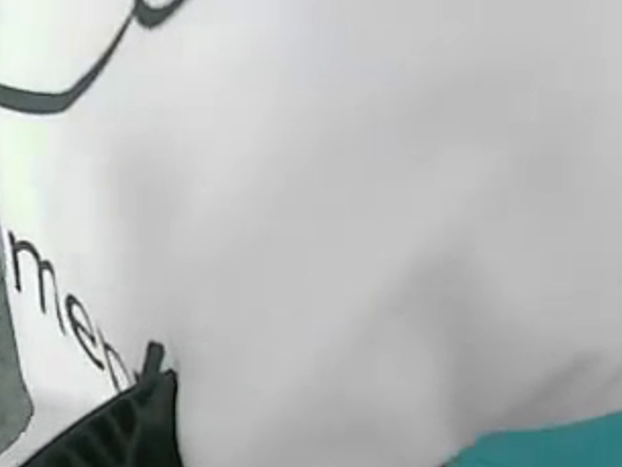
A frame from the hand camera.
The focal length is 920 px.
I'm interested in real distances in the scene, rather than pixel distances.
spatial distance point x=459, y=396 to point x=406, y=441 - 0.8 centimetres
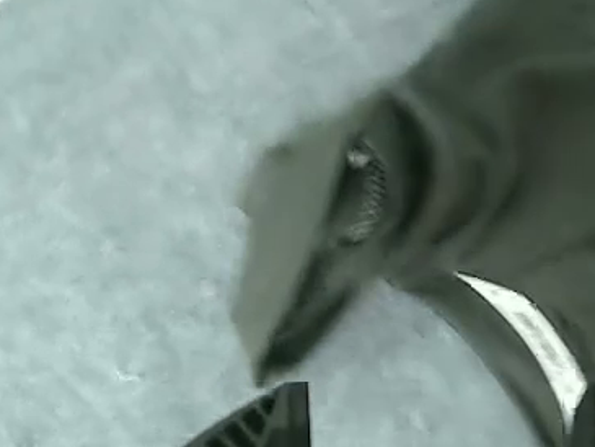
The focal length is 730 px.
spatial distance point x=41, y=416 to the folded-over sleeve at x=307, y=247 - 14.0 centimetres
